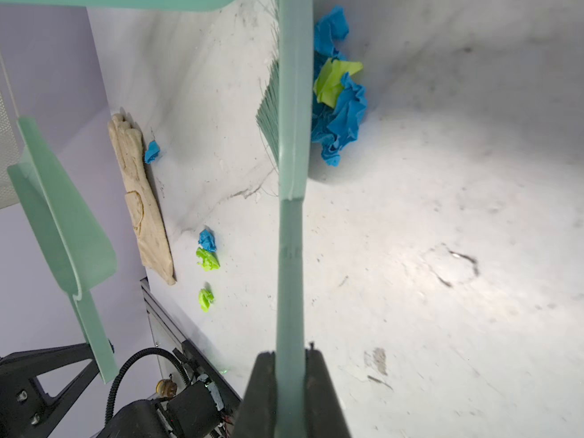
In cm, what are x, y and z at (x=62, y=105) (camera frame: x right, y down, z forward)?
(-39.3, -18.2, 49.4)

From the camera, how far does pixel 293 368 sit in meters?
0.083

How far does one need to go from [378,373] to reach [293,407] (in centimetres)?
14.8

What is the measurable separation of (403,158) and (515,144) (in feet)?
0.148

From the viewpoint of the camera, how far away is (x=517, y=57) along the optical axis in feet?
0.349

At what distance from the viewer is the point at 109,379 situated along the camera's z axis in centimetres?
26.6

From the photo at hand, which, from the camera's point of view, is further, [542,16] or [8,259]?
[8,259]

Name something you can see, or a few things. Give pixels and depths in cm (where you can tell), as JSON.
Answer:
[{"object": "beige glove", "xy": [142, 200]}, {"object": "brush", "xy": [292, 121], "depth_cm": 8.9}, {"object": "paper scraps", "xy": [339, 102], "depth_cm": 14.9}]

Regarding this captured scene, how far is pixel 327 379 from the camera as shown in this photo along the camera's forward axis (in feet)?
0.271

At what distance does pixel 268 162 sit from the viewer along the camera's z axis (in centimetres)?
22.5

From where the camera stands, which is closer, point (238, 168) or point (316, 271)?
point (316, 271)

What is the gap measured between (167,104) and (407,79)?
0.276m

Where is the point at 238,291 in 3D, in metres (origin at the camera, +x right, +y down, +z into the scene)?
(-0.057, 0.070, 0.323)

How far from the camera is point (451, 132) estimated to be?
0.130m

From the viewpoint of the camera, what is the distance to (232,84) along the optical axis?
0.229 m

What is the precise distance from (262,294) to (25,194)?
0.249 m

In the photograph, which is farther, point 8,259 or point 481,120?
point 8,259

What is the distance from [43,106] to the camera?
48.0cm
